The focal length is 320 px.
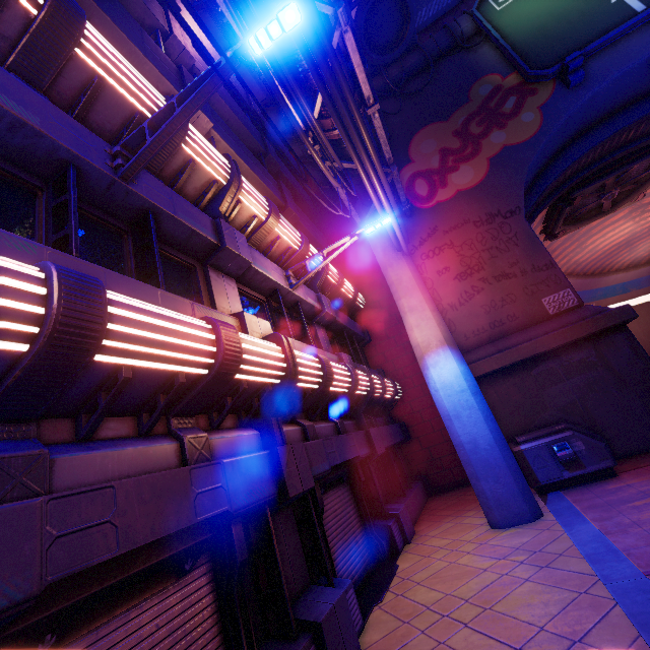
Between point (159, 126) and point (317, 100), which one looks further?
point (317, 100)

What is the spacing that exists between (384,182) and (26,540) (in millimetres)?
9750

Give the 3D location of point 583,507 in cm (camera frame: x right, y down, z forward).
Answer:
(553, 390, 696)

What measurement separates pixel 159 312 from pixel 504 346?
11.2m

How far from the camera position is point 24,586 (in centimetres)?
213

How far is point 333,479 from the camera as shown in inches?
292

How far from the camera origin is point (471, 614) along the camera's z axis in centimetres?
464

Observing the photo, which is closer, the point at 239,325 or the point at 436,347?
the point at 239,325

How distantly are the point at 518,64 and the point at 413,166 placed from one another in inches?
205

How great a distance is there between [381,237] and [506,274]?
15.9 feet

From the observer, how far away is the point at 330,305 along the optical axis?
11.7 m

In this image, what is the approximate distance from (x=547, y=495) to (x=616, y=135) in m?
15.6

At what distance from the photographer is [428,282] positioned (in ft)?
43.3

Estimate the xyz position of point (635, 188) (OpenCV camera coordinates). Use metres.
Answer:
(18.51, -8.15, 19.39)

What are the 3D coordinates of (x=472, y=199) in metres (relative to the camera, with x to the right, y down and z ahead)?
(6.02, -5.11, 13.23)

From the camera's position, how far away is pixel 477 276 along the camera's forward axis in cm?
1248

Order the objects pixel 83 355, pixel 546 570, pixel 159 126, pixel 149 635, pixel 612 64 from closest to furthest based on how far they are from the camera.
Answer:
1. pixel 83 355
2. pixel 149 635
3. pixel 159 126
4. pixel 546 570
5. pixel 612 64

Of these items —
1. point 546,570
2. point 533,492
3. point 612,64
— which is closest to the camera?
point 546,570

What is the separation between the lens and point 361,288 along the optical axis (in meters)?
16.6

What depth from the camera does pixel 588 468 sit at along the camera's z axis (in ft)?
26.9

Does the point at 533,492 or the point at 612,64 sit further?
the point at 612,64

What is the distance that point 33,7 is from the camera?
410 cm

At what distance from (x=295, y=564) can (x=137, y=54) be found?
10595mm
